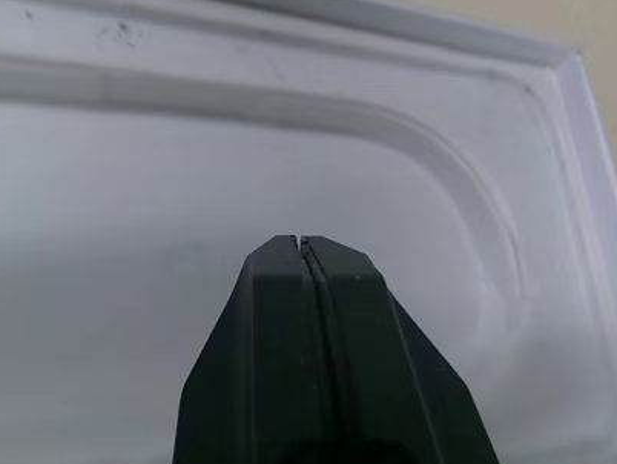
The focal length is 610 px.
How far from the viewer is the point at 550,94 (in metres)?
0.16

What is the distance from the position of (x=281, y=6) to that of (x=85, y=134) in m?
0.05

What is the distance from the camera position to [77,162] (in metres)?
0.09

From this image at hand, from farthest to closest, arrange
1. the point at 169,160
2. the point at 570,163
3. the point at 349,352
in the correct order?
the point at 570,163
the point at 169,160
the point at 349,352

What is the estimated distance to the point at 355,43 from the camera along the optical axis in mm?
126

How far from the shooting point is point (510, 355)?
0.13 metres

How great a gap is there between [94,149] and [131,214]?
0.01 m

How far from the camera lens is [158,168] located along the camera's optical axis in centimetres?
10.1

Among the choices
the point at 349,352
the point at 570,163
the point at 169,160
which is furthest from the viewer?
the point at 570,163

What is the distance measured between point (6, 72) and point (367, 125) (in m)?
0.07

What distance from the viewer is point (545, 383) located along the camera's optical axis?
0.13 meters

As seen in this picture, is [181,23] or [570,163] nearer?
[181,23]

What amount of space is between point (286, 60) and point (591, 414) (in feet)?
0.31

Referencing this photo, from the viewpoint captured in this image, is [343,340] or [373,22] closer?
[343,340]

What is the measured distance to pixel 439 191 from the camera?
0.13 meters

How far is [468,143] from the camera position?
137 mm

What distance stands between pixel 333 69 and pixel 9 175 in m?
0.07

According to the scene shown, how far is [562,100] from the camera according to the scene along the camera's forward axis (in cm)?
15.9

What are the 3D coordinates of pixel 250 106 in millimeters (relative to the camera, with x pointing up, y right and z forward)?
(23, -11, 112)

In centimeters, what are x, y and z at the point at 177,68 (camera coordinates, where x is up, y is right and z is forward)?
(2.9, -2.3, 10.4)

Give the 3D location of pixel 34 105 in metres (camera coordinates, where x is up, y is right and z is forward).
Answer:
(0.020, -0.044, 0.093)

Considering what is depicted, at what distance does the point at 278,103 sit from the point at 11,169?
4.9cm

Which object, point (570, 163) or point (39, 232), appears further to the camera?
point (570, 163)
